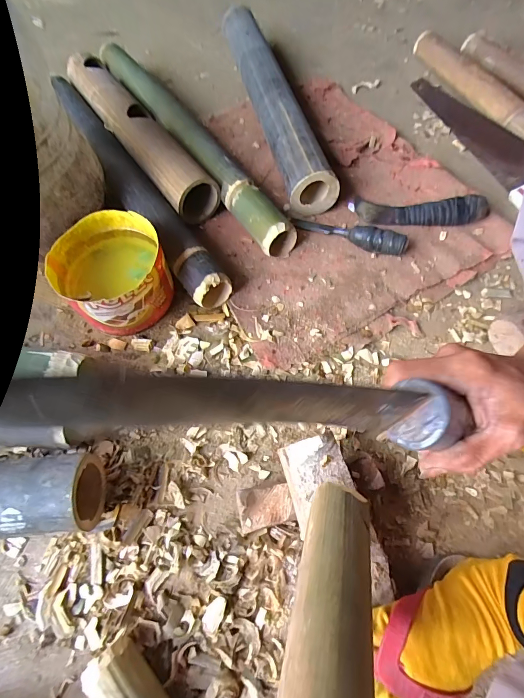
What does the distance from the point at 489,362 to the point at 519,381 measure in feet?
0.067

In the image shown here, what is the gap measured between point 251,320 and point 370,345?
0.176 m

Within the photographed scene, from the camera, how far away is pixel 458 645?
11.60 inches

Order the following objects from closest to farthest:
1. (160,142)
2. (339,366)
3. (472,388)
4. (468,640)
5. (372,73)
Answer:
(472,388) < (468,640) < (339,366) < (160,142) < (372,73)

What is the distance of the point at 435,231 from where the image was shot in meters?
0.606

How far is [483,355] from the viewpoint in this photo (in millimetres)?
225

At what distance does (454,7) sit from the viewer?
0.956 m

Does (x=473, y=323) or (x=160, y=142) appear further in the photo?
(x=160, y=142)

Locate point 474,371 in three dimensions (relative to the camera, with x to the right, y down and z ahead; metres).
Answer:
(0.128, 0.014, 0.221)

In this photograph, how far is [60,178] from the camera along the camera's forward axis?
509 mm

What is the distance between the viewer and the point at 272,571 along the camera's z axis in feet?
1.332

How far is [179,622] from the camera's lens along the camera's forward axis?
38.2 cm

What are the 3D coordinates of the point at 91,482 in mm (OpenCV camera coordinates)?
(-183, 144, 393)

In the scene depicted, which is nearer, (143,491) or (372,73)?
(143,491)

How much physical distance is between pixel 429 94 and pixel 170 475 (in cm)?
91.3

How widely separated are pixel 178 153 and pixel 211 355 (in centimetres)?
33.9

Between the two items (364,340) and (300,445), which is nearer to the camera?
(300,445)

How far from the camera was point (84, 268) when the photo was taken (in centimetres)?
55.3

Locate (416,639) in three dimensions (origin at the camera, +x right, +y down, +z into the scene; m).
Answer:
(0.123, 0.233, 0.294)

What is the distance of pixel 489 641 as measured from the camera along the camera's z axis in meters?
0.297

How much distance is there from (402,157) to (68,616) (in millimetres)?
835

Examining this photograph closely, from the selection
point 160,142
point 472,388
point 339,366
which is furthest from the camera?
point 160,142

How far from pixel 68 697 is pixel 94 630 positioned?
0.181 ft
